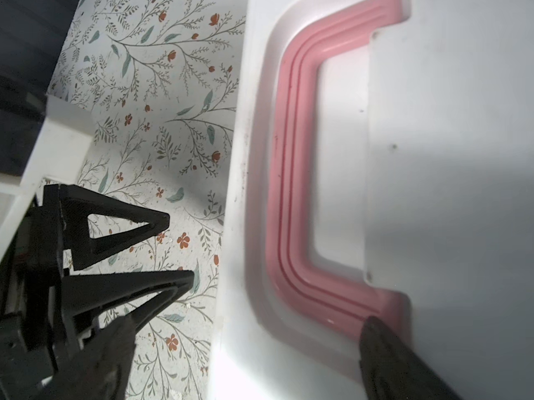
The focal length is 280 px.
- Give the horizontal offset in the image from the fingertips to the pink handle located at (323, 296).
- 3.0 cm to the right.
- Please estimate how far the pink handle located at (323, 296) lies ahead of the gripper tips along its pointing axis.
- Approximately 1.4 cm.
